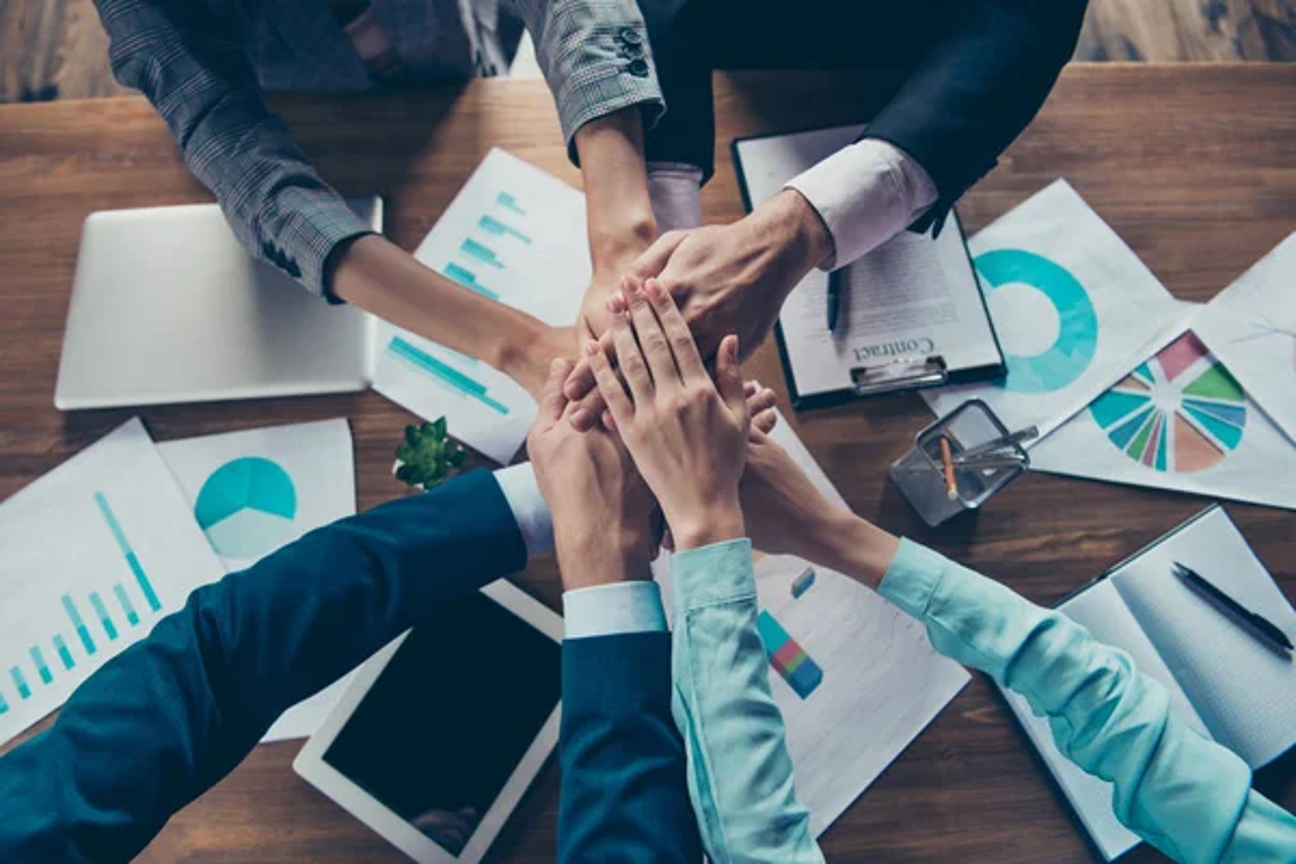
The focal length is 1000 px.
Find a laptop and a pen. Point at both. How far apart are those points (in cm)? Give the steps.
Laptop: pixel (197, 318), depth ~ 97.0 cm
Pen: pixel (1234, 608), depth ~ 92.4 cm
Difference in the image plane ~ 101.1 cm
Depth difference = 97.0 - 92.4 = 4.6 cm
Distance = sqrt(difference in the image plane**2 + depth difference**2) = sqrt(101.1**2 + 4.6**2) = 101.2 cm
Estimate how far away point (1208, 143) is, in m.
1.072
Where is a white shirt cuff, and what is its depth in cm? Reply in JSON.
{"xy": [865, 197], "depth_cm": 91.4}
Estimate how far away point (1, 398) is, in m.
0.963
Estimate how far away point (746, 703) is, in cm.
75.2
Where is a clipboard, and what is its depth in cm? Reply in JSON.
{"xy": [882, 366], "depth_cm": 98.1}
